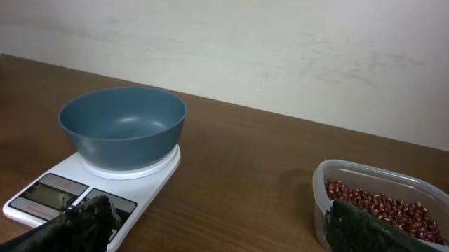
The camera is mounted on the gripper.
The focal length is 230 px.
Quick check: is the bowl at x=122, y=122 left or right of the hand in the frame? -> Left
Should the bowl at x=122, y=122 go down or up in the frame in order to reach the scale at x=75, y=181? -> Down
Would moving right or moving left take the gripper away from the scale at x=75, y=181? -> Right
